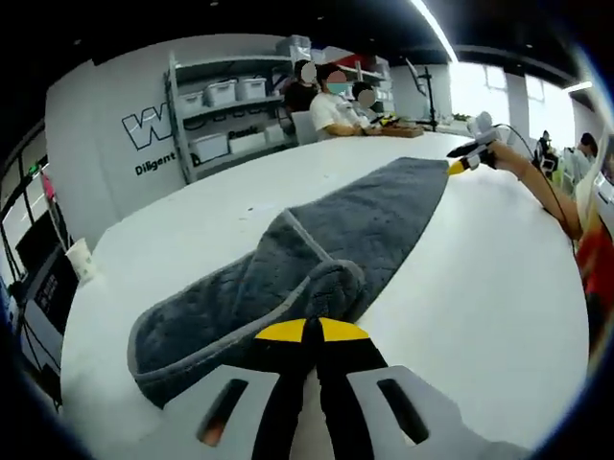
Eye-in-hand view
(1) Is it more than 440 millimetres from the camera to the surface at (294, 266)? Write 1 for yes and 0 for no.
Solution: 0
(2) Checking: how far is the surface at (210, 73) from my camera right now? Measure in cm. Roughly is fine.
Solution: 167 centimetres, roughly.
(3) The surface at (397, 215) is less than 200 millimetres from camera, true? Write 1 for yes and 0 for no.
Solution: 0
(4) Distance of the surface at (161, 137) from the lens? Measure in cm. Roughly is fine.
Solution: I'd say 171 centimetres.
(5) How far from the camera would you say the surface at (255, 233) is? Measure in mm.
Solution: It's 303 millimetres away.
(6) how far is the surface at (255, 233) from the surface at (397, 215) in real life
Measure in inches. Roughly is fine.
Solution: Roughly 8 inches.
